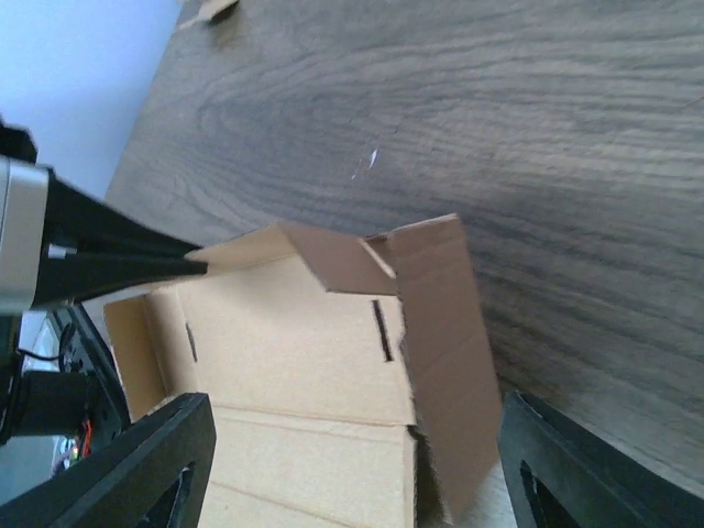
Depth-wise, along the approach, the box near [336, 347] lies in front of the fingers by 4.4 in.
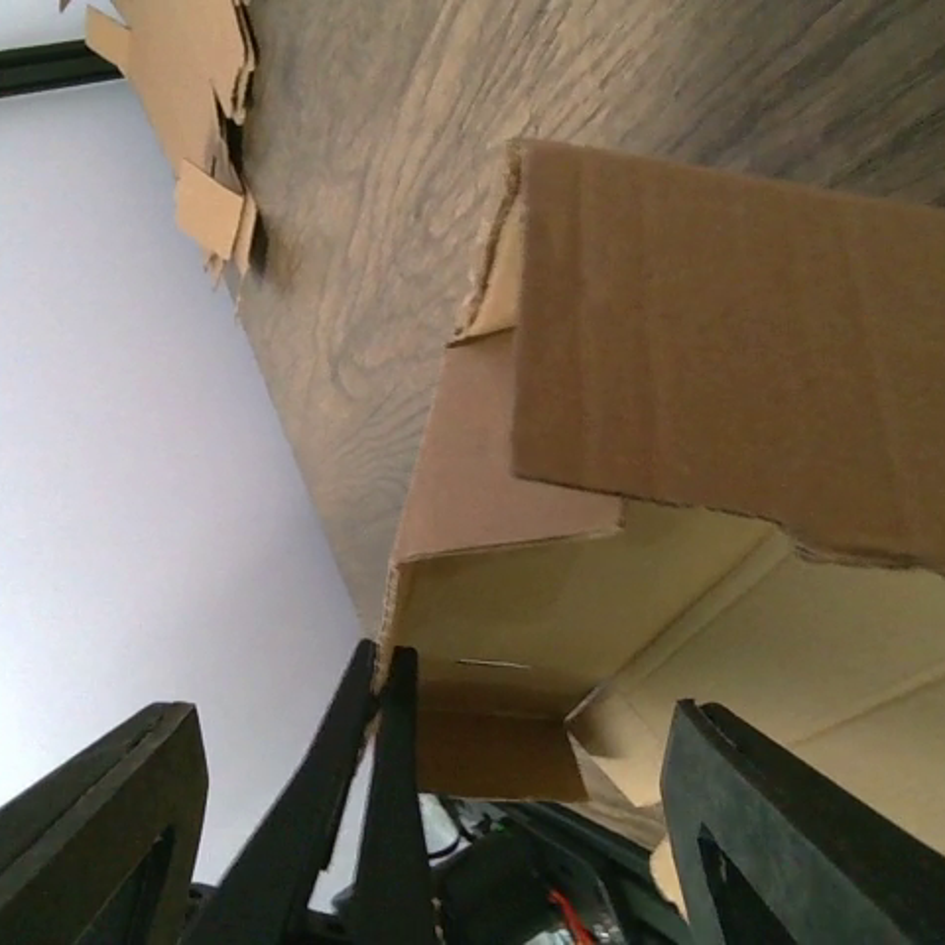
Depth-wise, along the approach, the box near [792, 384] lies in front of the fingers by 0.8 in.
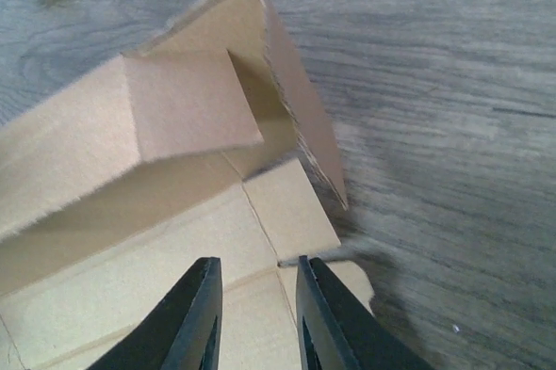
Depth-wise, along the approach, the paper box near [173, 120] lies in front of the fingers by 1.5 in.
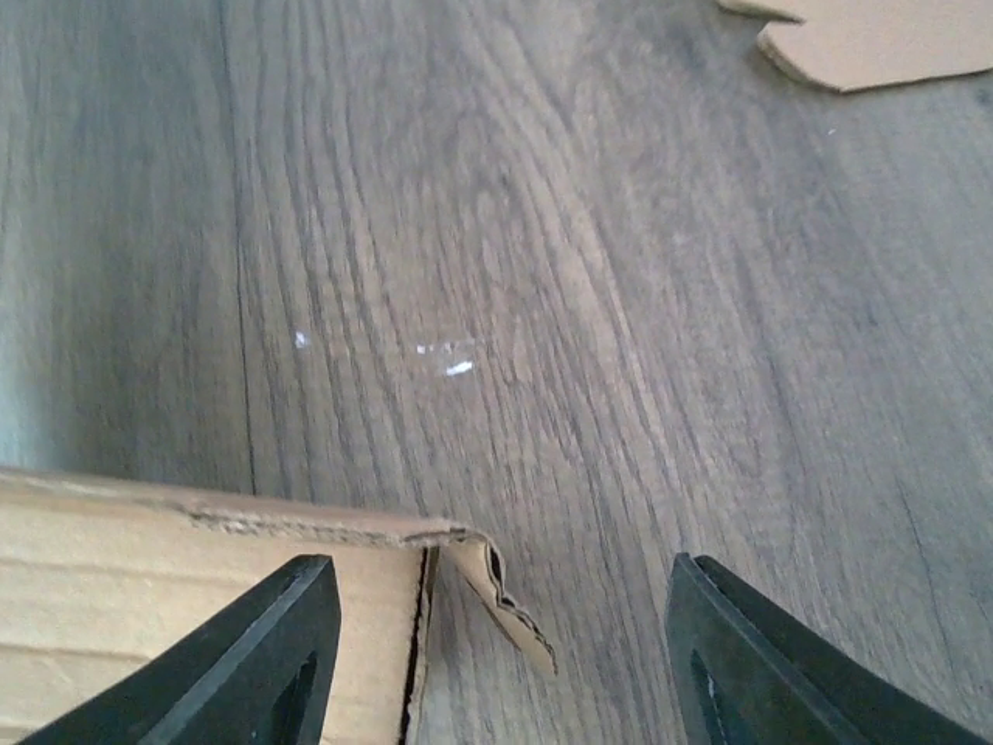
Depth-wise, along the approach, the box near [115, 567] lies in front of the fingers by 0.9 in.
